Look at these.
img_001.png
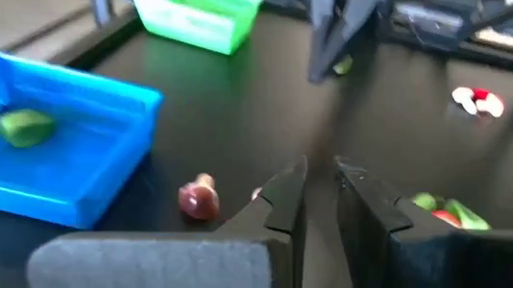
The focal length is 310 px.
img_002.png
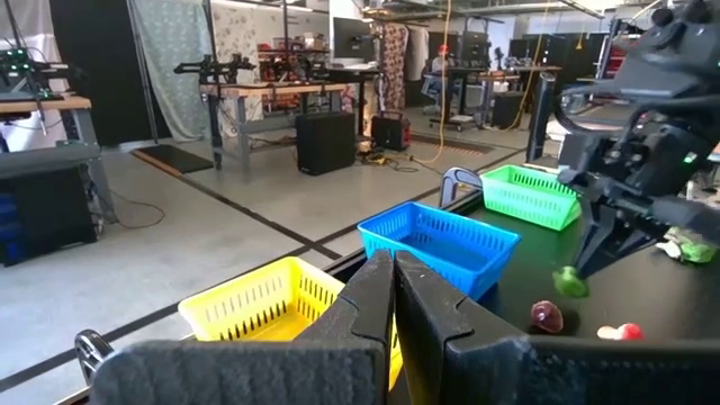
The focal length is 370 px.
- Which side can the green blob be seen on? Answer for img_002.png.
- Right
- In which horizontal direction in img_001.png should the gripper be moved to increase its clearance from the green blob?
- Right
